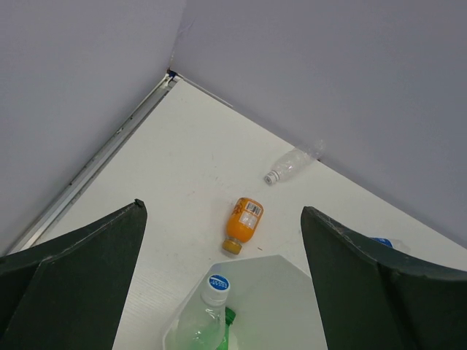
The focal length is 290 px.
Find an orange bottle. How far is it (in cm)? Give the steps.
Location: (245, 216)
Edges: (229, 252), (252, 201)
Apparent size = sqrt((252 - 229)**2 + (252 - 201)**2) = 56 px
True size ~ 11.9 cm
Depth = focal length * true size / apparent size = 290 * 11.9 / 56 = 61.6 cm
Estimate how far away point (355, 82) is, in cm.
66.7
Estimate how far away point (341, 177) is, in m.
0.87
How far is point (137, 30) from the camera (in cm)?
53.3
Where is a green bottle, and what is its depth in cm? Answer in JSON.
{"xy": [230, 315], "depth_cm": 51.4}
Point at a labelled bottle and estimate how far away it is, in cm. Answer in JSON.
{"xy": [200, 331], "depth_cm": 33.0}
